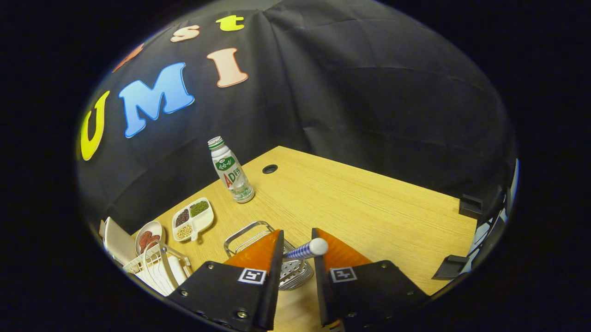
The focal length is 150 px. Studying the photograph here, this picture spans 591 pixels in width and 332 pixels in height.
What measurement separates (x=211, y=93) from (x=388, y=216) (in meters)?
0.830

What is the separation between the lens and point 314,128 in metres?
0.788

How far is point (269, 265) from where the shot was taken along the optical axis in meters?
0.080

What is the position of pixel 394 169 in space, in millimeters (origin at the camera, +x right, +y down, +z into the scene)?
(448, -14, 615)

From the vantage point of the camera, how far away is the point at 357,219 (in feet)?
0.884

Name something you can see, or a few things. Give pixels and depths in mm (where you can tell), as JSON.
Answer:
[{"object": "bench", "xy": [369, 202], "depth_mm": 298}, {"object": "wire basket", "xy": [258, 231]}]

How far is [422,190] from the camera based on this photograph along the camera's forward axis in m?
0.272

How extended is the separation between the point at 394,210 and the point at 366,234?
8.6cm

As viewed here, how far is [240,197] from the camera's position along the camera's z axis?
14.44 inches

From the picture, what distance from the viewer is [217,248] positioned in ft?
0.832

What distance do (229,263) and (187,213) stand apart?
1.356 ft

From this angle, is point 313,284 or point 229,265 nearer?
point 229,265

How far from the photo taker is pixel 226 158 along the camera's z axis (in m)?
0.309

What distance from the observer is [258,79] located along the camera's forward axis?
0.635 metres

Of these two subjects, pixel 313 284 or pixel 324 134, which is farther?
pixel 324 134

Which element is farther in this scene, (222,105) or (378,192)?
(222,105)

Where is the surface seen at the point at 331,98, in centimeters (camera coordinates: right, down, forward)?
(15.2, -39.8, 62.8)

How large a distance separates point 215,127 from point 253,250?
0.677 metres
